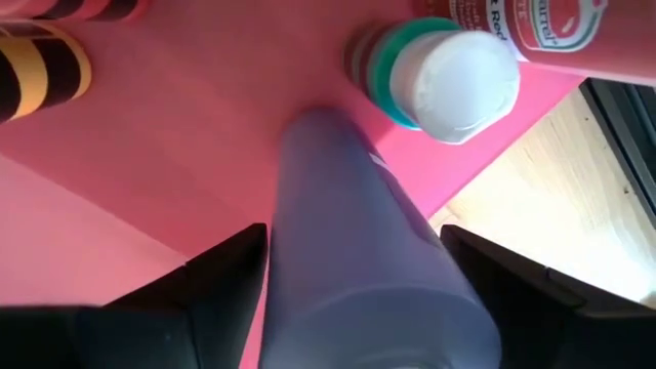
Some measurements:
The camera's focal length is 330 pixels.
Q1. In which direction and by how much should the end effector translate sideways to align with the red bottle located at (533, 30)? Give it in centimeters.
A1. right by 4.3 cm

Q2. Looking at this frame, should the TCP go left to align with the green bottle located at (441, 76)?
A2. no

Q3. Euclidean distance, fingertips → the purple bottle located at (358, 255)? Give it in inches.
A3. around 1.7 in

